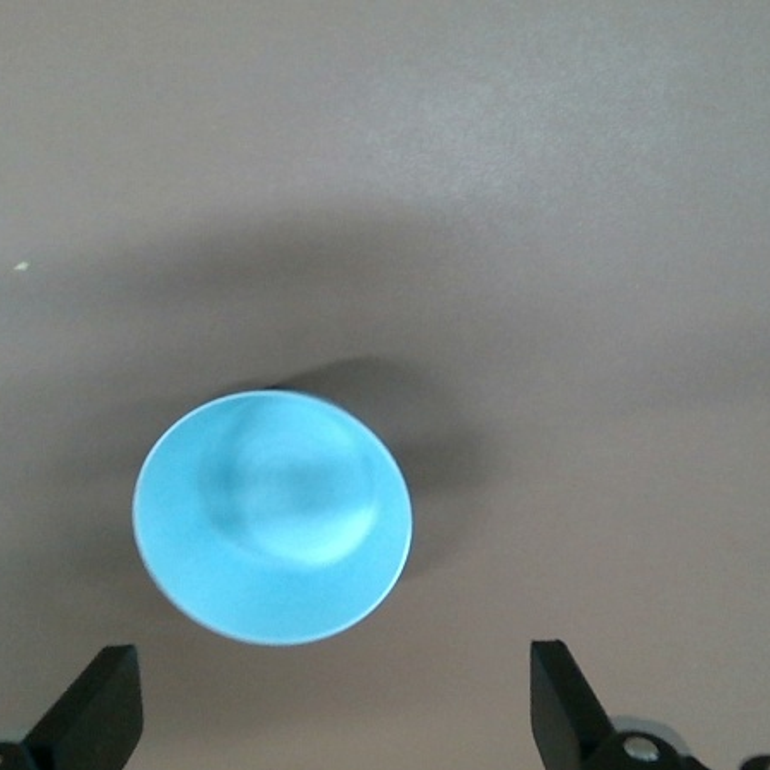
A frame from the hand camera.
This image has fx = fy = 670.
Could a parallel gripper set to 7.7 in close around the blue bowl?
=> yep
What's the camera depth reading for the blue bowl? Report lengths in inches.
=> 13.1
